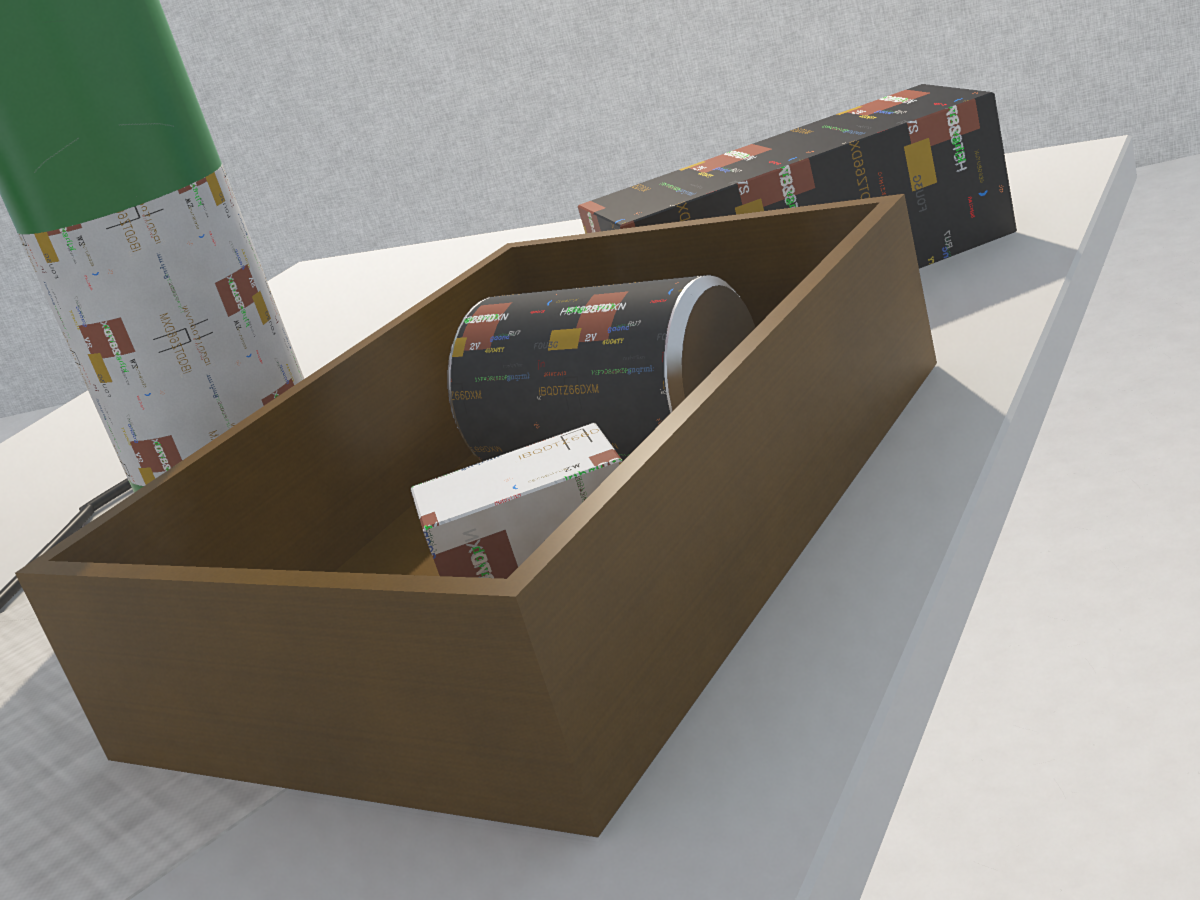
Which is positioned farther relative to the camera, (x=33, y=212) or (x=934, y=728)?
(x=934, y=728)

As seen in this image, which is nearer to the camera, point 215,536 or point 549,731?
point 549,731

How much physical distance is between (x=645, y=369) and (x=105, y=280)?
8.73 inches

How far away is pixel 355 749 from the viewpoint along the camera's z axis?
40.4 centimetres

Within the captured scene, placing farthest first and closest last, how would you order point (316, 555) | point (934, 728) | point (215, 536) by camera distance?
1. point (934, 728)
2. point (316, 555)
3. point (215, 536)

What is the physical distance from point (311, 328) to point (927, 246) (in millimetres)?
425

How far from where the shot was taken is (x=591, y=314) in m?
0.538

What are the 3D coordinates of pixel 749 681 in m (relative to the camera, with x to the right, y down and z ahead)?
(0.045, 0.069, 0.418)

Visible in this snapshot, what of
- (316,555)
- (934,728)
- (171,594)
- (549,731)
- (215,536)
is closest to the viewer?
(549,731)

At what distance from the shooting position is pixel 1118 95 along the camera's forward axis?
373.7cm

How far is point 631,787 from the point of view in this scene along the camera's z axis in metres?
0.384

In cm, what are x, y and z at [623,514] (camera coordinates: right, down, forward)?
(0.6, 1.8, 38.3)

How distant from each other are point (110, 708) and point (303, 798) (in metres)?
0.082

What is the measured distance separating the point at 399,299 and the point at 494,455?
39.3 cm

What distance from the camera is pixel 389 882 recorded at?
378 mm

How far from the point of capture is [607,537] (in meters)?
0.376

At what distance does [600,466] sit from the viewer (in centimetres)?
44.4

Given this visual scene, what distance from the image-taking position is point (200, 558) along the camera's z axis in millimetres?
504

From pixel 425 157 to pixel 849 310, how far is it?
372.5 cm

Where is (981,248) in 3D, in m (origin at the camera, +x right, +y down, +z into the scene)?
(0.194, -0.103, 0.714)

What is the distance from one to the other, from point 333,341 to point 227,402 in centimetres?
30.9

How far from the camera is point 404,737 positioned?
1.280 ft

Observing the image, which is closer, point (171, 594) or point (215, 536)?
point (171, 594)
